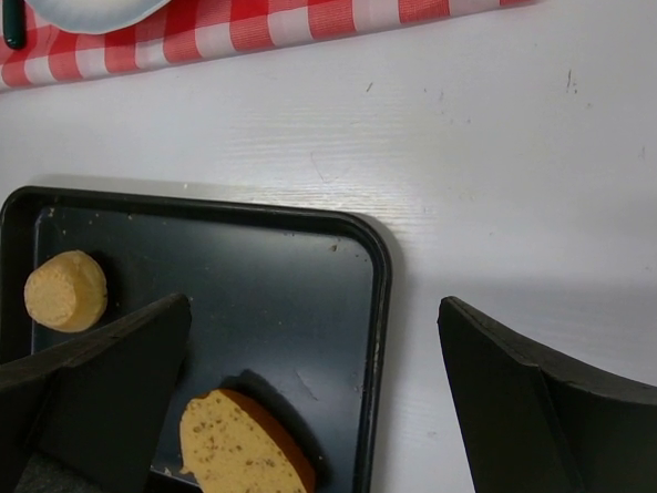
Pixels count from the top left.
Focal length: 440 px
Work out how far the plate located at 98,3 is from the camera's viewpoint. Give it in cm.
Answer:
30.3 centimeters
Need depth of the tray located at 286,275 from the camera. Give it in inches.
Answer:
12.0 inches
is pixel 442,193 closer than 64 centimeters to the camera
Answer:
yep
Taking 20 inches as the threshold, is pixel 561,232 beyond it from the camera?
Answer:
nope
